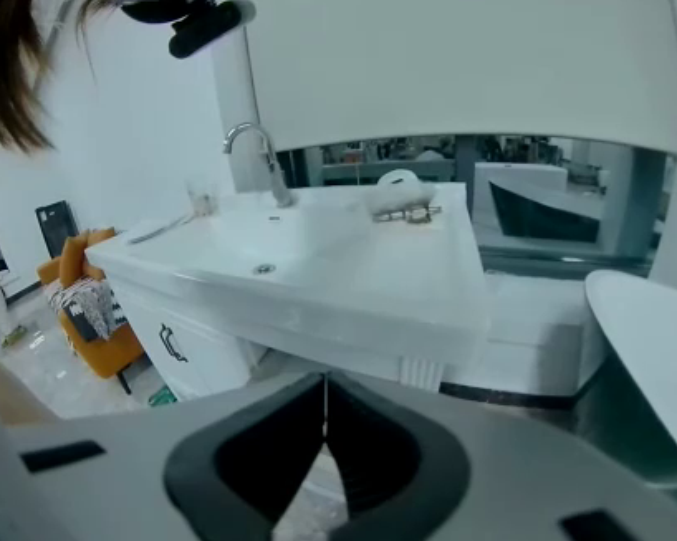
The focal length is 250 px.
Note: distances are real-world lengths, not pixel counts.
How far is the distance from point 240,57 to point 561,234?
1756mm

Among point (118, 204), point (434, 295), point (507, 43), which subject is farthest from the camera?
point (118, 204)

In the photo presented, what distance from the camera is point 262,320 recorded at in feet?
1.026

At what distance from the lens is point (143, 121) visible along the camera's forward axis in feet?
2.924

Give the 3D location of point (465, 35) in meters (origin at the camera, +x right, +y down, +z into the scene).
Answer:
(0.380, -0.666, 0.497)

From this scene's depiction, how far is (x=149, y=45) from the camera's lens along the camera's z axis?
0.673 meters

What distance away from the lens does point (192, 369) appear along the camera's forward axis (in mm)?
638

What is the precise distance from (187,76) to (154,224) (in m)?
0.589

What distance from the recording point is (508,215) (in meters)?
1.245

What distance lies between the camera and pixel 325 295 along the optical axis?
0.277 m

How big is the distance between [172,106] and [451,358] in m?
1.235

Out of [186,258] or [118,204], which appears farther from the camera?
[118,204]

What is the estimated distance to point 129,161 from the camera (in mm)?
1070

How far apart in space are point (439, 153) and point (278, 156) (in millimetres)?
873

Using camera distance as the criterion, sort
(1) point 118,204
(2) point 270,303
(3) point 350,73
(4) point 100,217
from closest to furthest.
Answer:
(2) point 270,303 → (3) point 350,73 → (1) point 118,204 → (4) point 100,217

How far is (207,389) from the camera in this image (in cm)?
66.1

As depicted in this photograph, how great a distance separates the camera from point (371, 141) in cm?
77.2

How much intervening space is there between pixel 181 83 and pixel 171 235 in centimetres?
62.9

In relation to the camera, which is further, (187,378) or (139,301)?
(187,378)

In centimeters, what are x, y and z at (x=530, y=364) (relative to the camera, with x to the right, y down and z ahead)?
(66.4, 34.0, 73.5)

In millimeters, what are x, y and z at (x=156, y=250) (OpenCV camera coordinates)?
(-539, -49, 637)

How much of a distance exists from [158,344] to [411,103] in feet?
3.667

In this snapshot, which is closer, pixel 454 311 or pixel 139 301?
pixel 454 311
